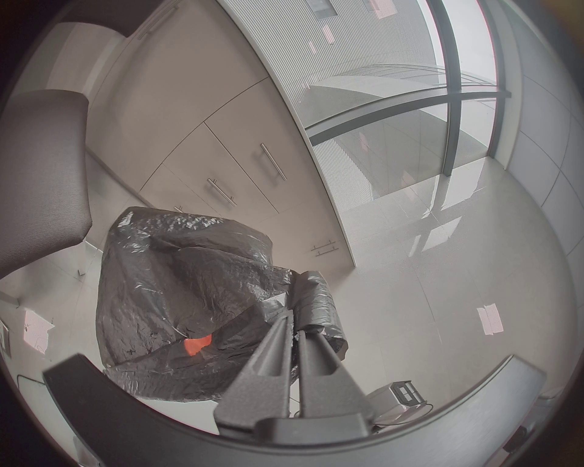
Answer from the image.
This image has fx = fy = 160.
**The spot at (300, 109) from the spot at (399, 232), distance? Answer in millimeters. Digits only.**
1146

**distance camera the spot at (403, 247)
Answer in millimeters. Digits only.**
1041

**Please verify whether the lens is less than 600 mm from the spot at (399, 232). Reply YES or NO.**
NO.

**Estimate the depth separation of the spot at (366, 196) relative to the spot at (275, 130). Answer in millimeters. Digits only.**
938

**The spot at (361, 216) — depth? Answer in millimeters. Digits only.**
1381

**What is the direct line distance between the spot at (370, 312) and the spot at (403, 247)? Answer in millimeters. Digits only.**
545

